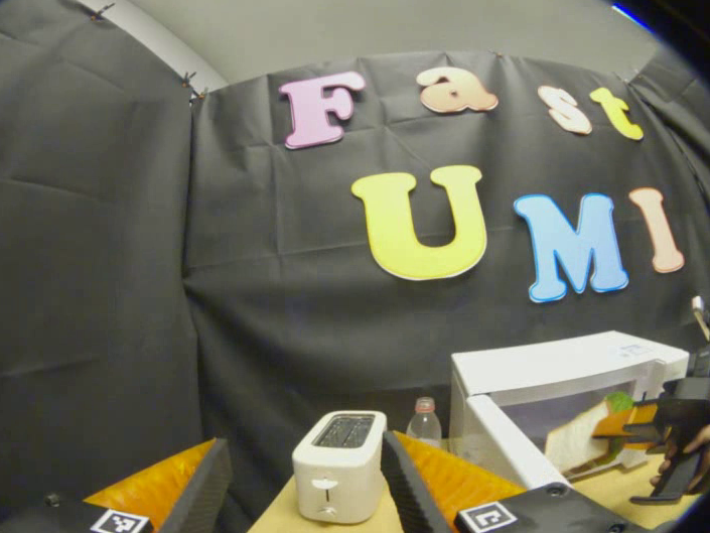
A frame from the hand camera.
Input: For my depth test, please say which of the white toaster @ (338, 465) and the small plastic bottle @ (425, 422) is the farther object.
Output: The small plastic bottle.
Input: Checking: how far is the white toaster @ (338, 465) from the small plastic bottle @ (425, 422)? Roughly is fine. Say it as you would aloud.
Output: One hundred eighty-seven millimetres.
Input: i need the depth for the spot at pixel (355, 353)
Roughly is fine. Say it as you would aloud.
Output: Seven hundred seventy-nine millimetres.
Input: I need the actual distance from the spot at pixel (311, 129) to the spot at pixel (42, 372), not the on-screen one. Roughly is fine. Say it as you would aloud.
Output: One thousand fifty millimetres.
Input: is the spot at pixel (402, 278) further away than 300 millimetres from cam
True or false?
Output: True.
